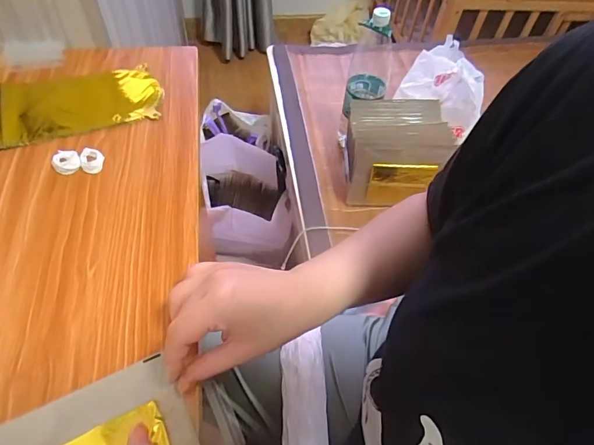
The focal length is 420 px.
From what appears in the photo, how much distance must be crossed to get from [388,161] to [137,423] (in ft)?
2.09

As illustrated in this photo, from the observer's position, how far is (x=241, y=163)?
1235 mm

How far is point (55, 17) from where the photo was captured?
585 millimetres

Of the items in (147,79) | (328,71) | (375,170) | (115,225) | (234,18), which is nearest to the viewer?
(115,225)

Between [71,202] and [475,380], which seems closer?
[475,380]

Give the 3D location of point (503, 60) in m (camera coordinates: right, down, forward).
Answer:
(0.607, -0.475, 1.237)

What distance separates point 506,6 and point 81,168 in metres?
1.32

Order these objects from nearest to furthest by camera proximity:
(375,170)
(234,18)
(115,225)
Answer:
(115,225)
(375,170)
(234,18)

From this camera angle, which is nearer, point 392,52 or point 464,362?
point 464,362

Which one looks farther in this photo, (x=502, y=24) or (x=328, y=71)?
(x=502, y=24)

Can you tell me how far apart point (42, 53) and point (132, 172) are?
10.80 inches

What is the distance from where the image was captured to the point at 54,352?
1.164 ft

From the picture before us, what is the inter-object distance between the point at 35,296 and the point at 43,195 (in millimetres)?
126

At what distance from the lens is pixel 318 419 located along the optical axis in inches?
20.28

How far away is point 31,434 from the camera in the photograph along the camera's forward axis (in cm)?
31.4

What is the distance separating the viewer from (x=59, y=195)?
0.46 m

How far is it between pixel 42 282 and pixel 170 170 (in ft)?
0.58

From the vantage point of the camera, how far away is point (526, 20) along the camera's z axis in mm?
1307

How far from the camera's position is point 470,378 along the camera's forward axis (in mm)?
334

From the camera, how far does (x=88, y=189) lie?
466 millimetres

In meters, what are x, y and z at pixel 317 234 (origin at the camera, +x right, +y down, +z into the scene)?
(0.042, 0.024, 0.857)

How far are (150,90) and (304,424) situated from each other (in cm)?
48.1

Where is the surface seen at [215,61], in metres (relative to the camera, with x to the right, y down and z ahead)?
(-0.363, -0.714, 1.866)
